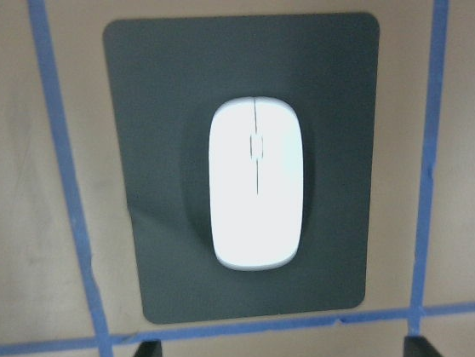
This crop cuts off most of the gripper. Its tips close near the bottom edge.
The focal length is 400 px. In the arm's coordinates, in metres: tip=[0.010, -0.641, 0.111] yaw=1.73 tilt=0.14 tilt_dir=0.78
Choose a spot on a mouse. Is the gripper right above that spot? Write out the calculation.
Mouse: at (255, 168)
Where the gripper would land: (255, 255)
Error right in the image ≈ -0.001 m
Error up in the image ≈ 0.060 m
Image right, in the arm's axes = (cos(yaw), sin(yaw)) = (cos(1.73), sin(1.73)) = (-0.159, 0.987)
Image up, in the arm's axes = (-sin(yaw), cos(yaw)) = (-0.987, -0.159)
Move = error right × image right + error up × image up = -0.001 × (-0.159, 0.987) + 0.060 × (-0.987, -0.159) = (-0.059, -0.011) m
Goal = tip + move = (0.010, -0.641) + (-0.059, -0.011) = (-0.049, -0.652) m
Distance to move = √((-0.059)² + (-0.011)²) = 0.060 m
Lined up (within 0.02 m)? 0.060 ≥ 0.02, so no
